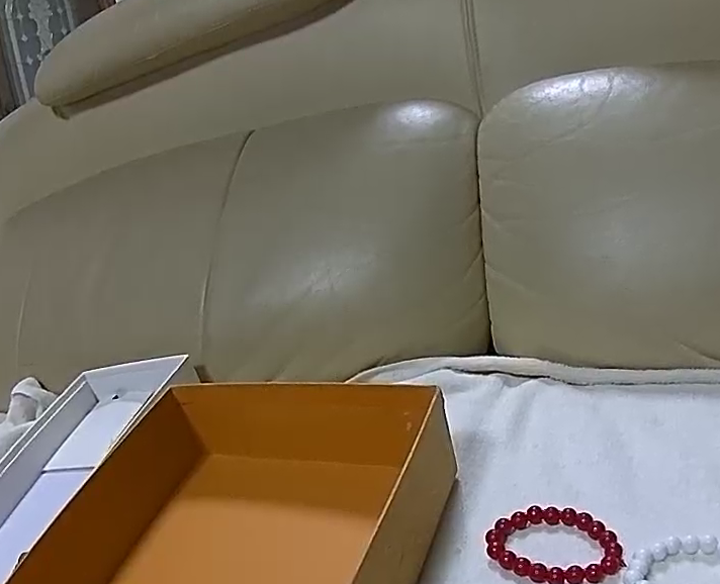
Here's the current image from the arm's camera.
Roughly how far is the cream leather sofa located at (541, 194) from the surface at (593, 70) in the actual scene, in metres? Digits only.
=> 0.179
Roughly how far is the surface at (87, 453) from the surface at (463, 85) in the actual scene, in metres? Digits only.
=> 0.495
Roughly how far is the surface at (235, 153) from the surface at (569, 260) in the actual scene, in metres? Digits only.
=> 0.355
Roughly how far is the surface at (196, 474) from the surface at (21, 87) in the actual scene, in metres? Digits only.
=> 3.432
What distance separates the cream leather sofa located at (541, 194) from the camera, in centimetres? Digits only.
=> 48.2
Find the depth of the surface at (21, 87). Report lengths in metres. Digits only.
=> 3.009
